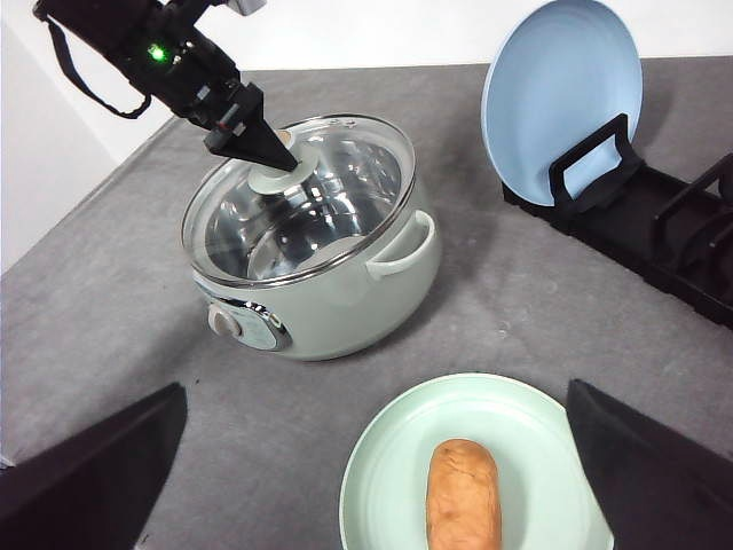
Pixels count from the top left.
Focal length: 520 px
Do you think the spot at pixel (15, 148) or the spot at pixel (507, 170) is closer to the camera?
spot at pixel (507, 170)
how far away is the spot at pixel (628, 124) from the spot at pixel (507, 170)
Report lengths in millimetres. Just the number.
138
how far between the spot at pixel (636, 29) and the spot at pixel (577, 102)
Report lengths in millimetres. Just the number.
239
